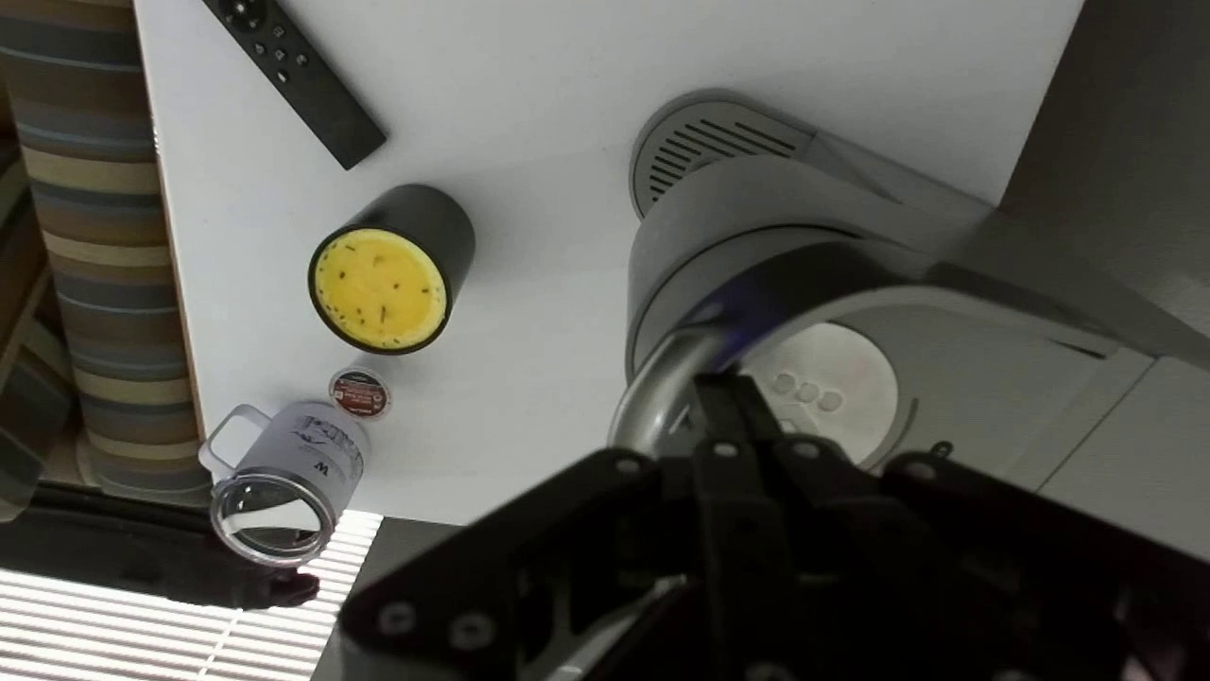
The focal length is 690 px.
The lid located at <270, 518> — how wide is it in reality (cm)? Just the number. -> 8.8
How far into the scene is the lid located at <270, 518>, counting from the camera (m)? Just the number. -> 0.524
